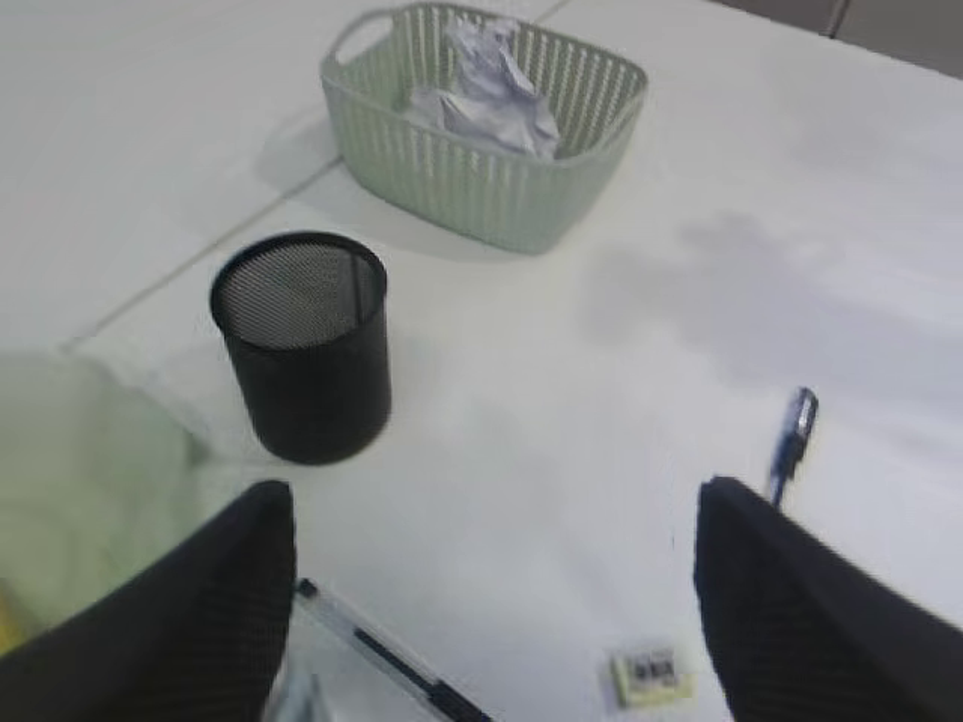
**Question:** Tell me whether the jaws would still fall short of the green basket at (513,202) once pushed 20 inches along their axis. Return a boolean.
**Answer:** false

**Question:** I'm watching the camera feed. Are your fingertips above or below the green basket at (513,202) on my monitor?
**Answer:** below

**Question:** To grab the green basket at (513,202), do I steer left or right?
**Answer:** right

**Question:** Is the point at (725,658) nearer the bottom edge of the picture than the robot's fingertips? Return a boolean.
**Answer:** true

